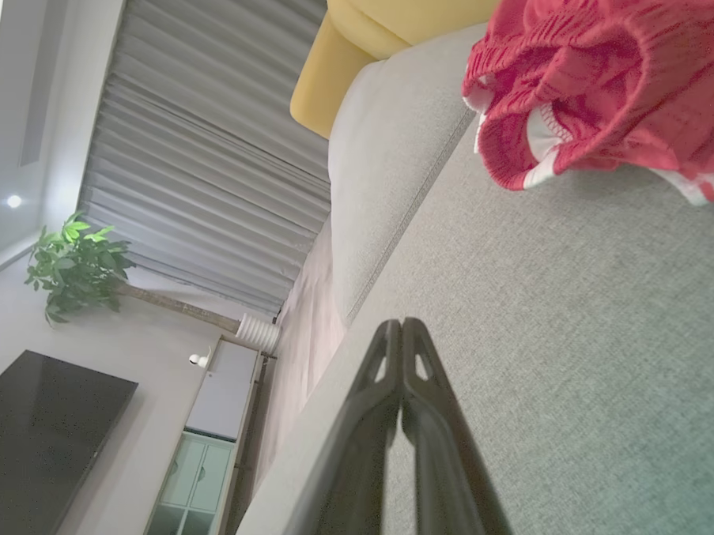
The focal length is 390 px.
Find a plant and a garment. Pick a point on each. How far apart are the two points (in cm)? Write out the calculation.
Plant: at (76, 269), depth ≈ 290.1 cm
Garment: at (649, 87), depth ≈ 12.1 cm
Difference across the image ≈ 253.2 cm
Depth difference = 290.1 - 12.1 = 278.0 cm
Total distance = √(difference across the image² + depth difference²) = √(253.2² + 278.0²) = 376.0 cm
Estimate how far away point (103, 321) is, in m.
3.098
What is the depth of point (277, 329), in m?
3.694
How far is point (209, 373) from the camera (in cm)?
278.8
